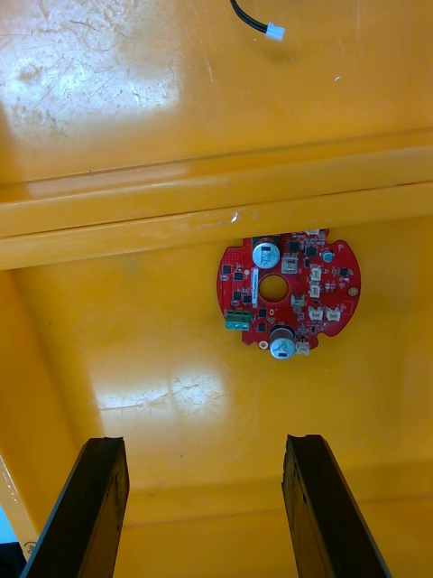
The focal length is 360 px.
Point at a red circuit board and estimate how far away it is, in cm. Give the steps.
Position in the image: (300, 312)
Opposite edges: (219, 304), (360, 287)
Size in the image = √((360 - 219)² + (304 - 287)²) = 142 px
Actual size ≈ 9.1 cm
Depth = focal length · actual size / size in the image = 360 · 9.1 / 142 = 23.1 cm
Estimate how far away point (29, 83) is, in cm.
19.8
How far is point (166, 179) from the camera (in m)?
0.16
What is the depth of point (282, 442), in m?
0.29
